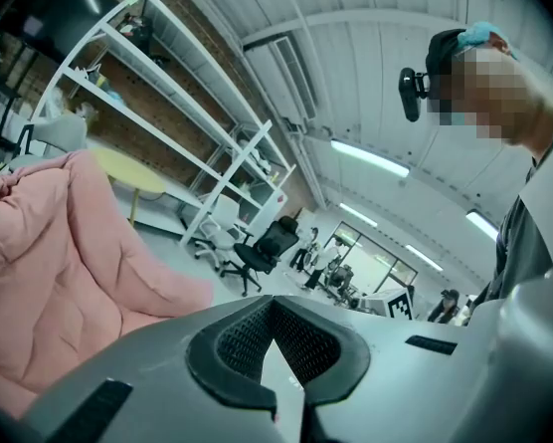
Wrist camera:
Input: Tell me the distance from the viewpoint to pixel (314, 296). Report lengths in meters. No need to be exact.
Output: ~3.75 m
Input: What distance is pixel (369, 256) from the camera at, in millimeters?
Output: ~5236 mm
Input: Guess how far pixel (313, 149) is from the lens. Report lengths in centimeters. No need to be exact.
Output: ~343 cm
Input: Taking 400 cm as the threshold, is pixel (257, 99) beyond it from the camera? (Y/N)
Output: N
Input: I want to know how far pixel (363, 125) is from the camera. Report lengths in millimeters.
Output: ~1889 mm
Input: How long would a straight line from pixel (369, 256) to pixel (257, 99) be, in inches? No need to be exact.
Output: ~237 in
